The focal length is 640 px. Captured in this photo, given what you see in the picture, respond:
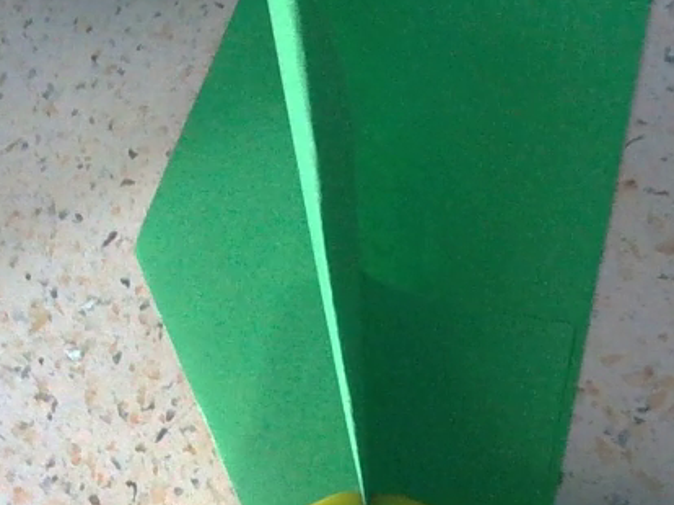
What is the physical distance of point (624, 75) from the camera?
0.119 meters

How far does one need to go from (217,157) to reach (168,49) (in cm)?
3.9

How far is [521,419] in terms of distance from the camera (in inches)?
4.03

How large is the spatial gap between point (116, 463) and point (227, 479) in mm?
25

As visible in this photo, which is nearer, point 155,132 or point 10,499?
point 10,499

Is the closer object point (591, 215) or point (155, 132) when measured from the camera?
point (591, 215)

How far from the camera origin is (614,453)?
9.6cm

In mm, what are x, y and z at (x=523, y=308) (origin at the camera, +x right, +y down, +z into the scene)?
(32, 10, 109)

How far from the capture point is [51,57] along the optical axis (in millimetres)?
181

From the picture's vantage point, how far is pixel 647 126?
0.115 m

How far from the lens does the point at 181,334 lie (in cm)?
13.2

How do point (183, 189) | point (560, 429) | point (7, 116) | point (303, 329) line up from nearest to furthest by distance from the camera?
1. point (560, 429)
2. point (303, 329)
3. point (183, 189)
4. point (7, 116)

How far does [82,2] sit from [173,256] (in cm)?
9.2

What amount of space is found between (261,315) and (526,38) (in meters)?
0.076

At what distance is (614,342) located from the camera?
10.2 centimetres

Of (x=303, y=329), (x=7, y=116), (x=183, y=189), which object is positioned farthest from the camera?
(x=7, y=116)

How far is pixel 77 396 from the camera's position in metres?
0.135

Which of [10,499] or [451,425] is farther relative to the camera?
[10,499]

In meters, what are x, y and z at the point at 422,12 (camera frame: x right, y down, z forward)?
(0.018, -0.051, 0.138)

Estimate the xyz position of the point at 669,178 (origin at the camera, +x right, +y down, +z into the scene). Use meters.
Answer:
(0.058, -0.013, 0.110)

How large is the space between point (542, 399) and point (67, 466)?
0.312 ft

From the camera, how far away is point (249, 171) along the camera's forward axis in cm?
14.2

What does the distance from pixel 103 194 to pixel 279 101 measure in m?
0.048
